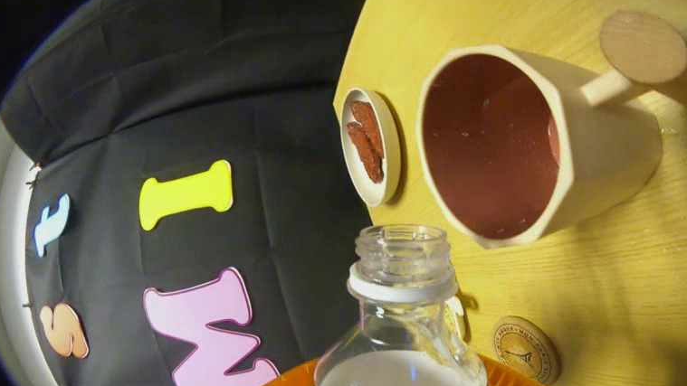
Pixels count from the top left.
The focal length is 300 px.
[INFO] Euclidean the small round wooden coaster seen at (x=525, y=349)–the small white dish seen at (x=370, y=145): 39.9 cm.
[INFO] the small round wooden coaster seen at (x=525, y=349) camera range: 22.1 cm.
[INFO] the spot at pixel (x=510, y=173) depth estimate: 14.1 cm.
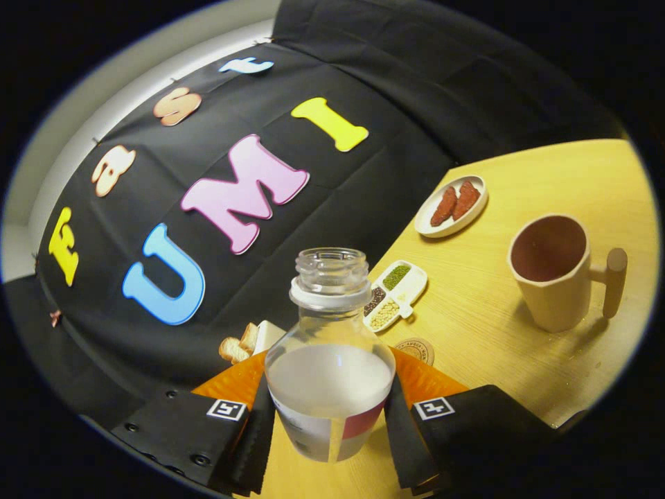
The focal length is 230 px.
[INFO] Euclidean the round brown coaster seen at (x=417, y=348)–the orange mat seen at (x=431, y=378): 24.9 cm.
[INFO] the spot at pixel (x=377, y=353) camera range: 9.6 cm.
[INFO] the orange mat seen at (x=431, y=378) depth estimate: 8.9 cm.
